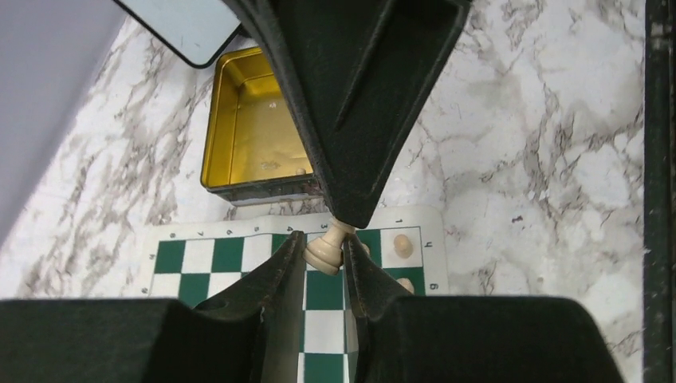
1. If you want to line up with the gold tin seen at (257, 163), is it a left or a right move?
I'm going with left.
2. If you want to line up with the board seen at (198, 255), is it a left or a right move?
I'm going with left.
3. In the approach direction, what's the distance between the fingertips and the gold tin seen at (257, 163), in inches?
Still 7.9 in.
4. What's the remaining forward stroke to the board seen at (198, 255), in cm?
Close to 11.2 cm.
